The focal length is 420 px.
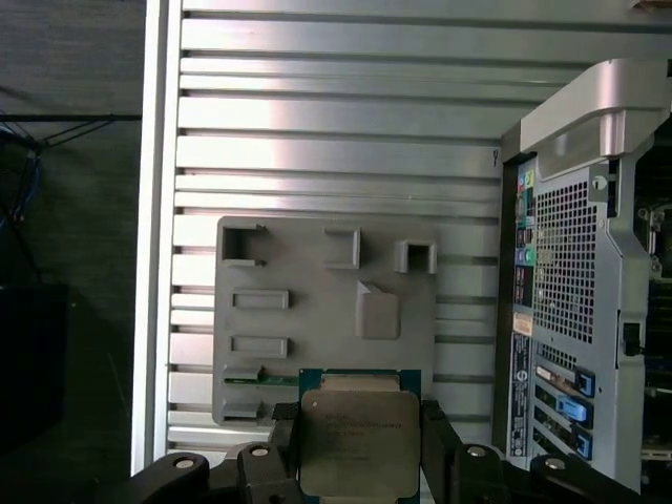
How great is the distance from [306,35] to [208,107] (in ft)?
0.404

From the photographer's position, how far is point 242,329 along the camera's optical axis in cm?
41.1

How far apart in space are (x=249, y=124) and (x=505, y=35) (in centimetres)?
27.3

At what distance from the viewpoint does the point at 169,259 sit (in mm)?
421

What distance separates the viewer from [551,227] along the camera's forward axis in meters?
0.332

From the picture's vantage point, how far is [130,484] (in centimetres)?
9.2

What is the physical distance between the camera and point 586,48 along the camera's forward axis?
415 mm

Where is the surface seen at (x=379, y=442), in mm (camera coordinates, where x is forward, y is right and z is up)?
(149, 16, -67)

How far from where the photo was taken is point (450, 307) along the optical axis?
418 millimetres

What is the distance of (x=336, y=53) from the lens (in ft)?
1.375

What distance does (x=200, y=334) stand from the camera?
0.422m

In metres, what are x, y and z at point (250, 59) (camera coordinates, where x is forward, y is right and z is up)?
(0.421, -0.085, 0.200)

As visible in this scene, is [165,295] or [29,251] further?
[29,251]

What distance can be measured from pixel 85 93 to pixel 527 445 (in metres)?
1.477

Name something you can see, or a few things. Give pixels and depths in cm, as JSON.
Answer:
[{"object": "grey tray", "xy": [316, 273], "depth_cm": 41.2}, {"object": "cpu", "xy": [357, 425], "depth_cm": 14.9}]

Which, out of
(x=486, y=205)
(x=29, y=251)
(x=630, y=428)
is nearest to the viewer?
(x=630, y=428)

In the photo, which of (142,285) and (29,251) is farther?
(29,251)

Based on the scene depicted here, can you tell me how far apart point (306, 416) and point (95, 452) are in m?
1.429
